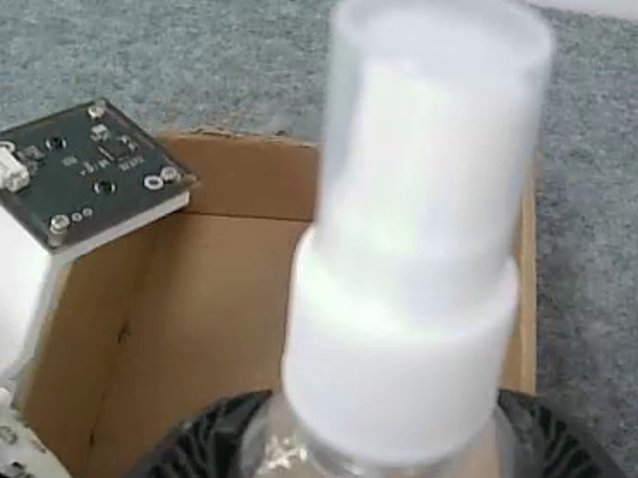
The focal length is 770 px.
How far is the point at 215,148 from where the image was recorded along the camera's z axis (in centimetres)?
29.6

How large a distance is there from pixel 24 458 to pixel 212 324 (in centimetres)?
11.1

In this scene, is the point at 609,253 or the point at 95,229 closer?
the point at 95,229

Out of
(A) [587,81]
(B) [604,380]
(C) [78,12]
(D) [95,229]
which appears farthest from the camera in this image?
(C) [78,12]

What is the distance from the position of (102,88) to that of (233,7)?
7.8 centimetres

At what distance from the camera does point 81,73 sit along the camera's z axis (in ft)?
1.25

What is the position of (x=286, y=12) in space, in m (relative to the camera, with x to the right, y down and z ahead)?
(-0.016, -0.113, 0.397)

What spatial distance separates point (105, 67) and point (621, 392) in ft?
0.90

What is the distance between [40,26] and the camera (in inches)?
15.79

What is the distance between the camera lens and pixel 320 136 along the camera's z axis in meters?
0.35

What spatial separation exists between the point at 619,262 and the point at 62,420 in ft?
0.70

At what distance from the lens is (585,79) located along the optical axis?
0.36 meters

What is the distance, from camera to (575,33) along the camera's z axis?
376mm

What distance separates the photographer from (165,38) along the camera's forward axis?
391mm

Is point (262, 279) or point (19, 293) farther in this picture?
point (262, 279)

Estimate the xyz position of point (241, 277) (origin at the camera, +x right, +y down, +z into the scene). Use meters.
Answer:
(-0.030, 0.015, 0.310)

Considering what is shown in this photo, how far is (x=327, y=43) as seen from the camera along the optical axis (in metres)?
0.38
